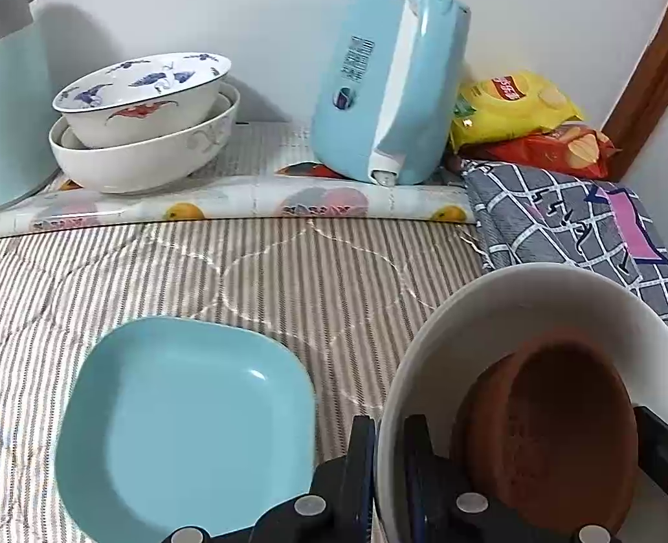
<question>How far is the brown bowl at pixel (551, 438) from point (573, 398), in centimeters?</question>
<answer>1.6 centimeters</answer>
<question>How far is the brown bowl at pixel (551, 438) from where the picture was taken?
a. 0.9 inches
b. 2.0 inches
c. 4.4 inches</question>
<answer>c</answer>
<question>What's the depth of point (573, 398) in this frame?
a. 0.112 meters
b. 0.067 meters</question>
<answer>a</answer>
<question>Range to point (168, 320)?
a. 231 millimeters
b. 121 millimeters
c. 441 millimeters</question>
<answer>a</answer>
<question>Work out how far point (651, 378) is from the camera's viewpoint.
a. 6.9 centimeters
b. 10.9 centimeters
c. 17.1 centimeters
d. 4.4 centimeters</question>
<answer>b</answer>
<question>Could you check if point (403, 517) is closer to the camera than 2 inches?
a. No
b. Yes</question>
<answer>a</answer>
